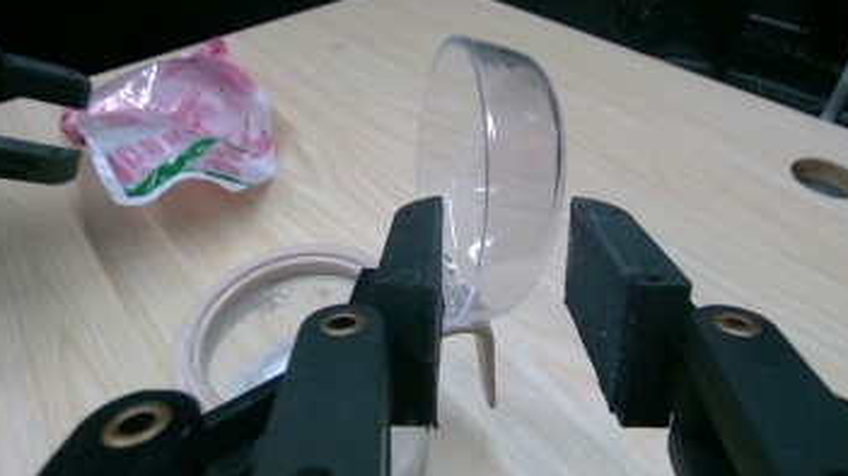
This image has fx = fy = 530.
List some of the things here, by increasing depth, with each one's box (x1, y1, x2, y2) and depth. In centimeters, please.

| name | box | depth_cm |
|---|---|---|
| clear plastic lid | [416, 36, 565, 329] | 11.2 |
| pink plastic snack bag | [60, 39, 278, 205] | 32.9 |

